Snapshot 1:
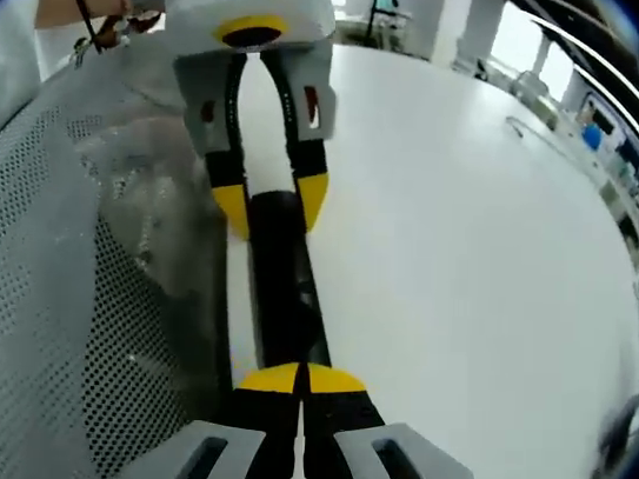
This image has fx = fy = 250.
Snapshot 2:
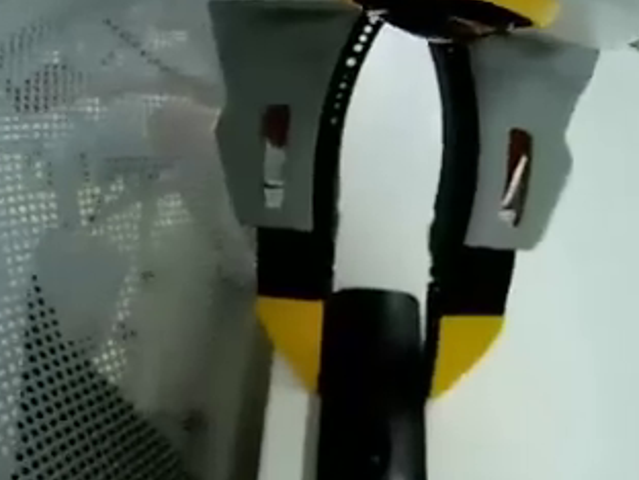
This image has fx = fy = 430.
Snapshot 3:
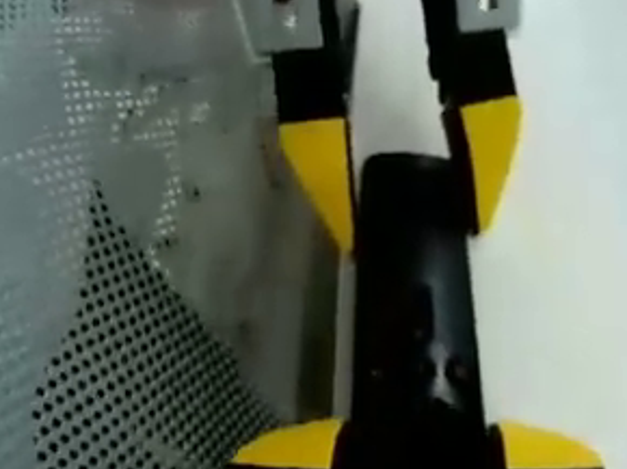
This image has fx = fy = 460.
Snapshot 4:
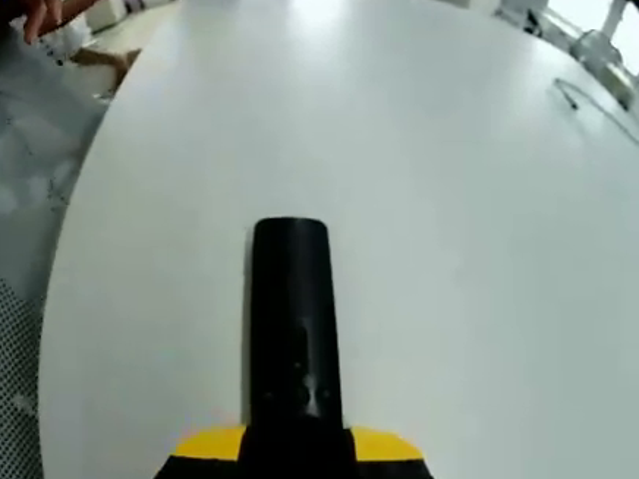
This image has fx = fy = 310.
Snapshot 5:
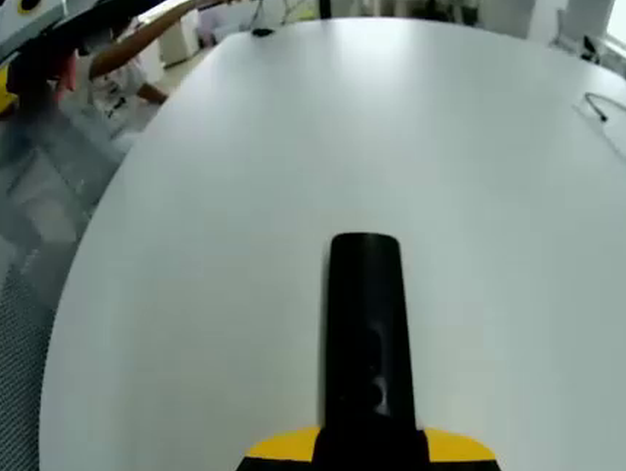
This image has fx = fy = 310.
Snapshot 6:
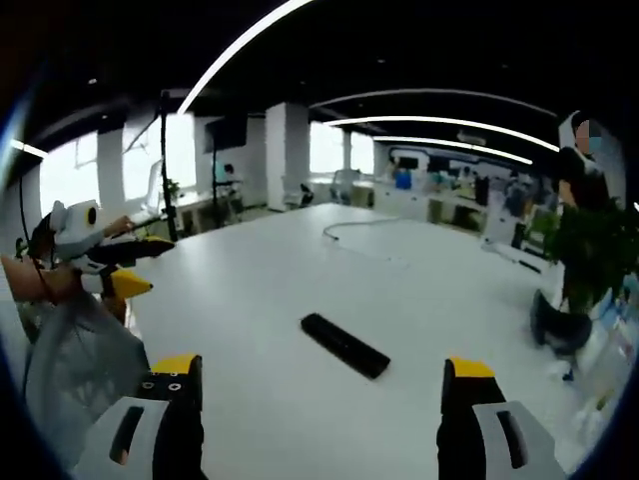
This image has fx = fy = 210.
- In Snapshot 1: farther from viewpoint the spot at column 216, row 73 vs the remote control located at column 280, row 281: The remote control located at column 280, row 281.
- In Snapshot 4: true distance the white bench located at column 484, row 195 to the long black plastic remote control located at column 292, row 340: 16.6 centimeters.
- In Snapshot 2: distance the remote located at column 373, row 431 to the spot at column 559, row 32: 12.8 centimeters.
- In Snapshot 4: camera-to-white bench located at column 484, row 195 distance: 19.5 centimeters.
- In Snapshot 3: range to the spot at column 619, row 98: 19.1 centimeters.
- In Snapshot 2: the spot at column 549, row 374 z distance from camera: 16.3 centimeters.
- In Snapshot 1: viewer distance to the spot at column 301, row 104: 13.1 centimeters.
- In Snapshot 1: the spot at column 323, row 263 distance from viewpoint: 18.2 centimeters.
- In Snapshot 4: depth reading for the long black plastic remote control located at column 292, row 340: 11.3 centimeters.
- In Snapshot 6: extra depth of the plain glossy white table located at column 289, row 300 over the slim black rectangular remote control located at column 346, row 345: 11.8 centimeters.
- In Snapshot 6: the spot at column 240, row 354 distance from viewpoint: 26.5 centimeters.
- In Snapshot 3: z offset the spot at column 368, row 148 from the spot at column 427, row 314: 6.9 centimeters.
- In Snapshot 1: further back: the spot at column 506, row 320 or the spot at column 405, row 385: The spot at column 506, row 320.
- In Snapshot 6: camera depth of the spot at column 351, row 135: 519.6 centimeters.
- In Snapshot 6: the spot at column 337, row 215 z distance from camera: 103.6 centimeters.
